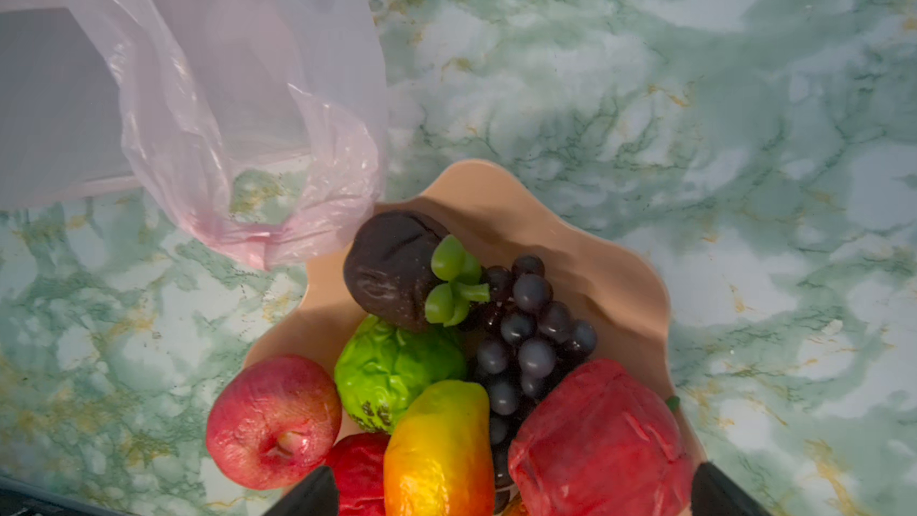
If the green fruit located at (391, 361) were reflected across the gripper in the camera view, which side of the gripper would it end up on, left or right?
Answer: Right
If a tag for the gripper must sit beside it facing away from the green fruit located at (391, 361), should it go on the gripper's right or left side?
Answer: Right
